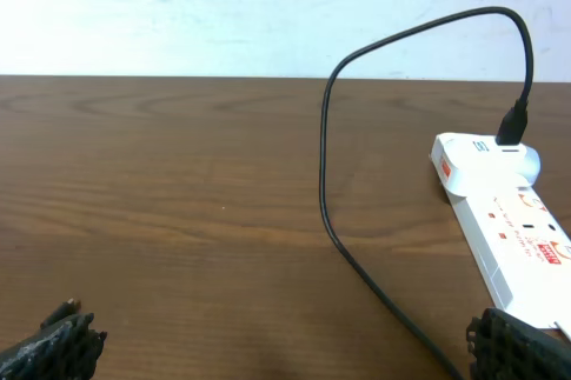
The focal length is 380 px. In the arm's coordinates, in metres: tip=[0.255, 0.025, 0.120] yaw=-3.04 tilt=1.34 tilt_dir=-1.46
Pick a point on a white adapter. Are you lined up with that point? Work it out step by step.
White adapter: pixel (546, 290)
Spot straight below the gripper: below the image
Gap right in the image ≈ 0.161 m
Gap up in the image ≈ 0.102 m
Image right, in the arm's axes = (cos(yaw), sin(yaw)) = (cos(-3.04), sin(-3.04)) = (-0.995, -0.101)
Image up, in the arm's axes = (-sin(yaw), cos(yaw)) = (0.101, -0.995)
Move = gap right × image right + gap up × image up = 0.161 × (-0.995, -0.101) + 0.102 × (0.101, -0.995) = (-0.150, -0.118) m
New position = tip + move = (0.255, 0.025) + (-0.150, -0.118) = (0.105, -0.093) m
Length of the move = √((-0.150)² + (-0.118)²) = 0.191 m
Lined up (within 0.02 m)? 0.191 ≥ 0.02, so no
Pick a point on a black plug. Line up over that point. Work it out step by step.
Black plug: pixel (510, 133)
Spot straight below the gripper: below the image
Gap right in the image ≈ 0.177 m
Gap up in the image ≈ 0.216 m
Image right, in the arm's axes = (cos(yaw), sin(yaw)) = (cos(-3.04), sin(-3.04)) = (-0.995, -0.101)
Image up, in the arm's axes = (-sin(yaw), cos(yaw)) = (0.101, -0.995)
Move = gap right × image right + gap up × image up = 0.177 × (-0.995, -0.101) + 0.216 × (0.101, -0.995) = (-0.154, -0.233) m
New position = tip + move = (0.255, 0.025) + (-0.154, -0.233) = (0.101, -0.208) m
Length of the move = √((-0.154)² + (-0.233)²) = 0.279 m
Lined up before the move (within 0.02 m)? 0.279 ≥ 0.02, so no
